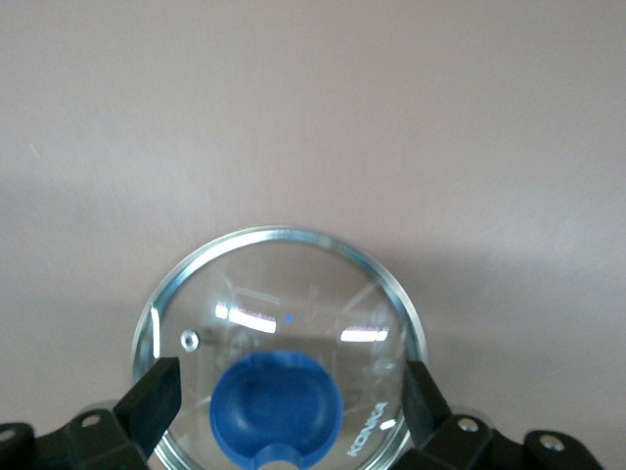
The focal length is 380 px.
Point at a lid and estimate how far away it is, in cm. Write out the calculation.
Location: (291, 333)
Edge pixels: (133, 348), (425, 348)
Span in pixels = 425 - 133 = 292 px
Real span ≈ 17.5 cm
Distance from the camera = focal length × real span / span in pixels = 380 × 17.5 / 292 = 22.8 cm
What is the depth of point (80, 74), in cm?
21.8
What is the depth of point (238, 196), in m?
0.224
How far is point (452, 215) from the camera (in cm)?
23.0
